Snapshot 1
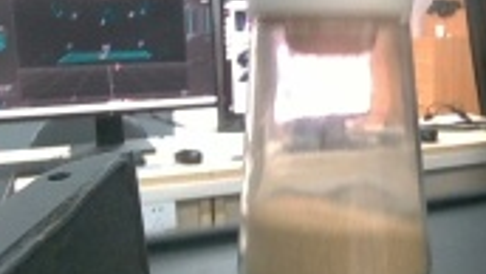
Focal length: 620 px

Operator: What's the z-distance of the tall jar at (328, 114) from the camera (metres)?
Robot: Around 0.195m.
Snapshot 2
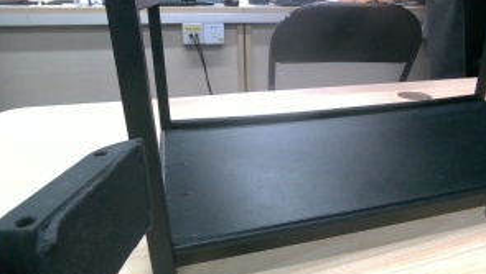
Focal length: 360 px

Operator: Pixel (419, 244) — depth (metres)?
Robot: Around 0.218m.
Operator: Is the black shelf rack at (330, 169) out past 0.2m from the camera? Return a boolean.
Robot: True
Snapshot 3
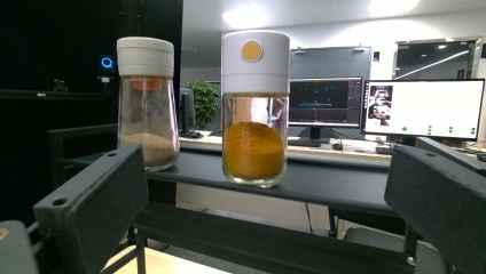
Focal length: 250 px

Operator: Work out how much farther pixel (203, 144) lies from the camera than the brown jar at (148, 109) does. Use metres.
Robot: Around 1.499m.
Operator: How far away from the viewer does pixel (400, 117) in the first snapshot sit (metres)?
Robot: Around 0.201m.
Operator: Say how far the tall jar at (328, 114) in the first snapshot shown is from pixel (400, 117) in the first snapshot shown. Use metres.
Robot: Around 0.026m.
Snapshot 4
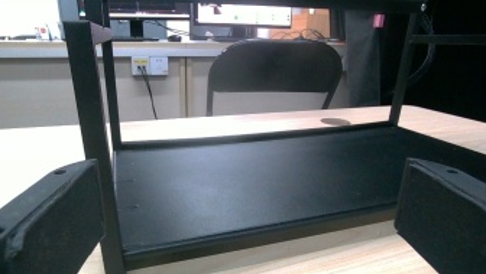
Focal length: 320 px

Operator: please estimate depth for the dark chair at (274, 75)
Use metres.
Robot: Around 1.078m.
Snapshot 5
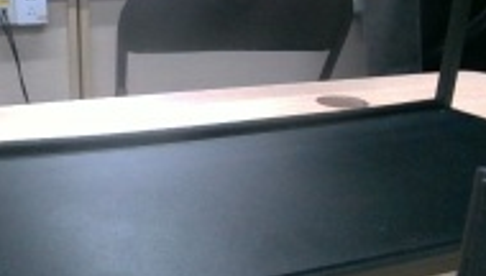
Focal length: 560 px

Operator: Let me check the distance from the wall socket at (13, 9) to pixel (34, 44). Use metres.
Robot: Around 0.112m.
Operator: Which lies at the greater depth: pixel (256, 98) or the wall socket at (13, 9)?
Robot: The wall socket at (13, 9).
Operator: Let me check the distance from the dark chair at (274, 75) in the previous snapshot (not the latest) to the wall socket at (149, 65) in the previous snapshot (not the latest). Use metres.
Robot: Around 0.693m.
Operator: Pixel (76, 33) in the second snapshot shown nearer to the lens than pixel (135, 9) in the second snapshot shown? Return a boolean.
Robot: False
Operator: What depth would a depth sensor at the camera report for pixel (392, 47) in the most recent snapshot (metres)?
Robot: Around 1.624m.
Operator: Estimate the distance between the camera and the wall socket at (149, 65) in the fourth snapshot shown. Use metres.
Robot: Around 1.482m.
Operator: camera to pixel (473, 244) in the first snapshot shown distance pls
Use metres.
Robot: Around 0.268m.
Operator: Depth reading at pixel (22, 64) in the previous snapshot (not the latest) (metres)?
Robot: Around 1.263m.
